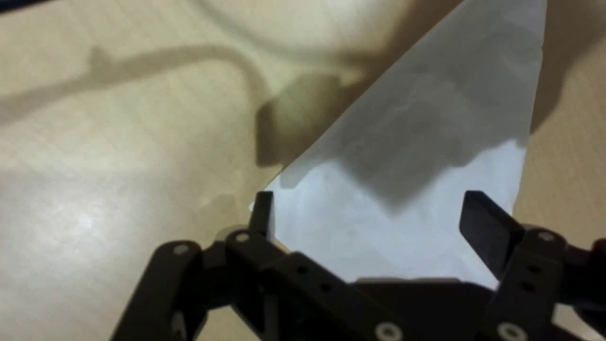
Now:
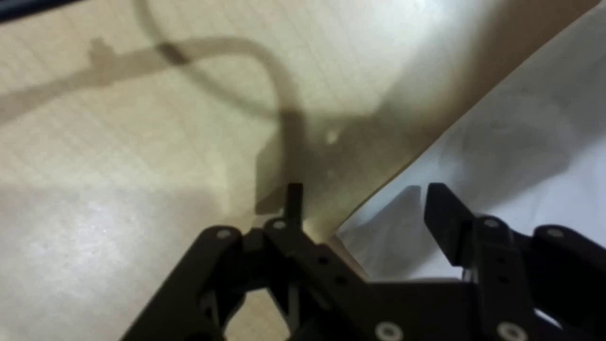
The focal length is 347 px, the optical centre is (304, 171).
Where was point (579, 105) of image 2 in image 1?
[473, 83]
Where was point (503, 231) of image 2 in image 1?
on the gripper
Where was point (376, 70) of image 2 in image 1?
[271, 55]
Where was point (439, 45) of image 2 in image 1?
[331, 29]
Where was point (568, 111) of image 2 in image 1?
[463, 88]
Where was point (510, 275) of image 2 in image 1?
on the gripper
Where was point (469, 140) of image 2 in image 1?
[368, 119]
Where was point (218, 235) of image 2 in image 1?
on the gripper
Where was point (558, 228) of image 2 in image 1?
on the gripper
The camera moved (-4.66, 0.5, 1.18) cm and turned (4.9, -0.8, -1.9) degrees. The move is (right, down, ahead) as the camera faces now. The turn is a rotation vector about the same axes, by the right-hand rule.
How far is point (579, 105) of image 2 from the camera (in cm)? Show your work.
In image 1: (473, 83)
Lens distortion: small
Without the rotation = (473, 83) rotated by (-4.9, 0.8, 1.9) degrees = (478, 119)
Parallax in x = 478 - 579 = -101 px
Pixels from centre = 478 - 304 = 174 px
Depth = (focal length * move right - pixels from centre * move ahead) / parallax = (347 * (-4.66) - 174 * 1.18) / (-101) = (-1617.02 - 205.32) / (-101) = -1822.34 / (-101) = 18.0 cm
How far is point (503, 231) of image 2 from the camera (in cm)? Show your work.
In image 1: it moves with the camera, so can't triangulate
Depth ~ 11.9 cm
